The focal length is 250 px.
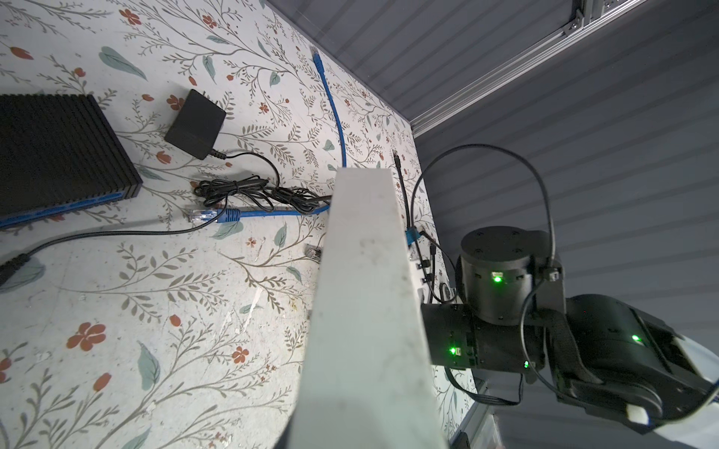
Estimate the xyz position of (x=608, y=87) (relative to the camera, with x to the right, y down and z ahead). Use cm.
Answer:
(55.1, -28.5, 55.7)

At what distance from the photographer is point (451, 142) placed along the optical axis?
0.771 meters

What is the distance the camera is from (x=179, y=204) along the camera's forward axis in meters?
0.227

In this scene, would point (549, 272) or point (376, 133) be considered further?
point (376, 133)

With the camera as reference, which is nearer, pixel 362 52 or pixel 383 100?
pixel 362 52

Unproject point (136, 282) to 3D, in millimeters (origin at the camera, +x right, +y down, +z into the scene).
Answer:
(-169, 41, 190)

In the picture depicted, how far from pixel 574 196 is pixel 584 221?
56 millimetres

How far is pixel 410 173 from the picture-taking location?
0.671 metres

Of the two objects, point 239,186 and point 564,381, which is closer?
point 564,381

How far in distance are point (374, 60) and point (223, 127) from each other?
1.469 feet

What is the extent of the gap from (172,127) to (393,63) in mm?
543

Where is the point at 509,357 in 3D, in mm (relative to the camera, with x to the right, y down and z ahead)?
(131, 108, 220)

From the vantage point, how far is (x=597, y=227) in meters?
0.550

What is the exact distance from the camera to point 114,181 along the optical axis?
0.176 m

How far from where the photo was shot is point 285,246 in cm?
30.1

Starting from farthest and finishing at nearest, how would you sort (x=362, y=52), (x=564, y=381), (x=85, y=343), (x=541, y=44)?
(x=541, y=44), (x=362, y=52), (x=564, y=381), (x=85, y=343)

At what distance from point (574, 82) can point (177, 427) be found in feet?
2.912

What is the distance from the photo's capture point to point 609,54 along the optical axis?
560 millimetres

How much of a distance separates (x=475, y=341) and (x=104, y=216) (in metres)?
0.318

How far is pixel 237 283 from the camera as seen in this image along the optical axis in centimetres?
24.8

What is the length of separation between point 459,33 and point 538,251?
571 millimetres

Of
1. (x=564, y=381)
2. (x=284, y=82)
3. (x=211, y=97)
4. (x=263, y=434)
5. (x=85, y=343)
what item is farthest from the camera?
(x=284, y=82)

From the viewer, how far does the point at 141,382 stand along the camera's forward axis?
17.8 cm
